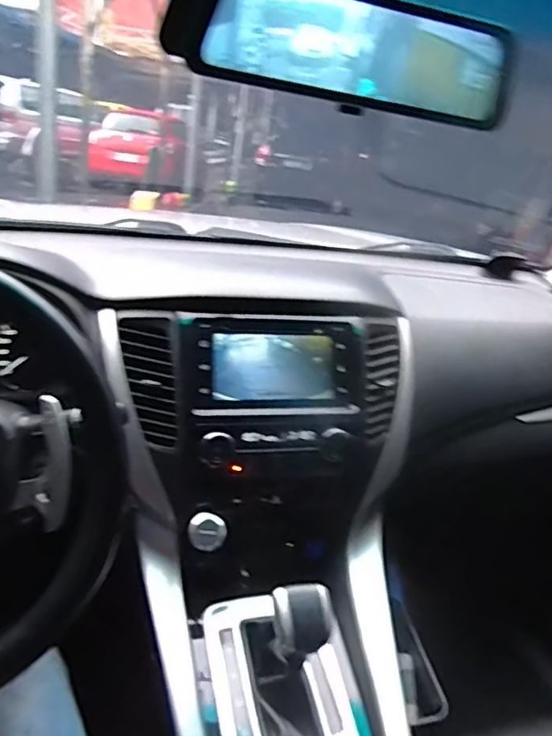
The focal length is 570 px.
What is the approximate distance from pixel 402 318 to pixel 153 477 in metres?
0.397

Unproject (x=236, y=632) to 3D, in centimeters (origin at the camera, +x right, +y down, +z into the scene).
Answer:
(-4.8, 31.9, 69.7)

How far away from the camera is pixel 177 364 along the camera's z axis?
0.677 m

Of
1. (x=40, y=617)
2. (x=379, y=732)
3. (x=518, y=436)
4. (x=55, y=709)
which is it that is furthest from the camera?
(x=518, y=436)

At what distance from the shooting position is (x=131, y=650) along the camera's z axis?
65.6 cm

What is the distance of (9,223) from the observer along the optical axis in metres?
0.908

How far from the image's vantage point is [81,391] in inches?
23.32

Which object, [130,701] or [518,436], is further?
[518,436]

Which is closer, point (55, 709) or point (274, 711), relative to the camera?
point (55, 709)

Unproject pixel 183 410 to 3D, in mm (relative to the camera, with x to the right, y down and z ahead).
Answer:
(-109, 51, 673)

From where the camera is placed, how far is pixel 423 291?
93.6 cm

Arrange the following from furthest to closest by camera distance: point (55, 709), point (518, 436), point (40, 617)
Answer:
point (518, 436) > point (55, 709) > point (40, 617)

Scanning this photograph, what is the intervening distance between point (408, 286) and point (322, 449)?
1.188 feet

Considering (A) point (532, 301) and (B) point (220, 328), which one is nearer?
(B) point (220, 328)

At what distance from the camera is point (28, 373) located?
75.3 cm

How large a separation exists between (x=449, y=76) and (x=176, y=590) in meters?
0.604

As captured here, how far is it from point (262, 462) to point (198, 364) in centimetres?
14.3

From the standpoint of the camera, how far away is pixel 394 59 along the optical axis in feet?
1.397

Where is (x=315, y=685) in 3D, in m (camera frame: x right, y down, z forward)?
(0.043, 0.353, 0.646)

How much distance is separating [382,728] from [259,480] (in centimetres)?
29.4

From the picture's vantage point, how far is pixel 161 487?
26.78 inches

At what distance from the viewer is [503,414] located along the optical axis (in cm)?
92.9

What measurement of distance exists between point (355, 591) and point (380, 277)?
488 millimetres
